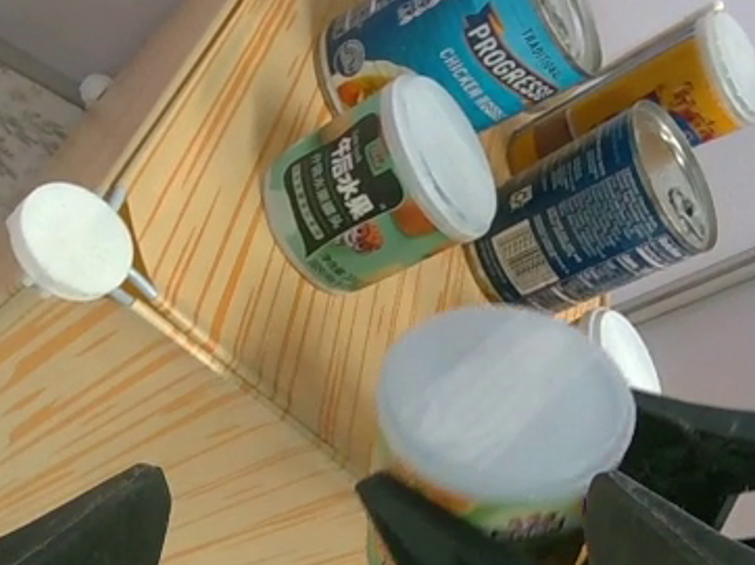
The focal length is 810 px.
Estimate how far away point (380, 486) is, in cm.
23.2
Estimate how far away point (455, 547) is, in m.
0.219
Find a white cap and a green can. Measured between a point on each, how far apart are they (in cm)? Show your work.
White cap: at (74, 247), depth ≈ 23.5 cm
Green can: at (384, 188), depth ≈ 29.6 cm
Gap across the image ≈ 9.6 cm
Depth gap = 29.6 − 23.5 = 6.1 cm
Total distance = √(gap across the image² + depth gap²) = √(9.6² + 6.1²) = 11.4 cm
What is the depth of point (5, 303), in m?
0.266
